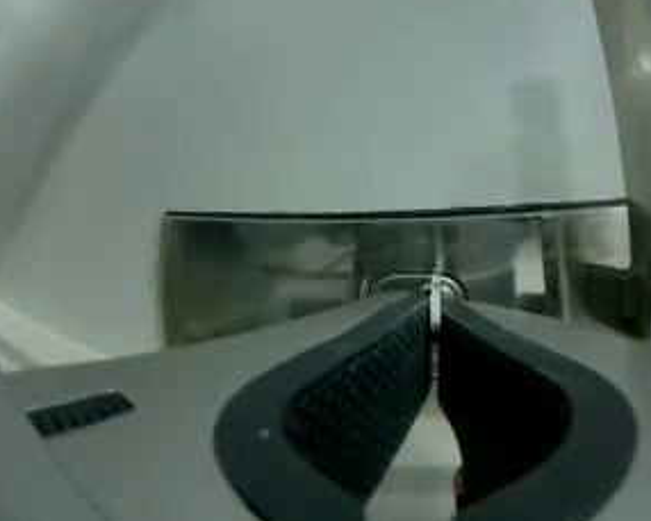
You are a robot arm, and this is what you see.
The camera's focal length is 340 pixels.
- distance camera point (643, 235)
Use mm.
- 71 millimetres
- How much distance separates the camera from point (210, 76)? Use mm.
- 179 millimetres
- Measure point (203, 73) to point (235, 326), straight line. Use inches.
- 5.2 inches
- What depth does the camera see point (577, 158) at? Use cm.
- 11.8 centimetres
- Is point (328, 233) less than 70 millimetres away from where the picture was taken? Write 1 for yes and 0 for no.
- 0
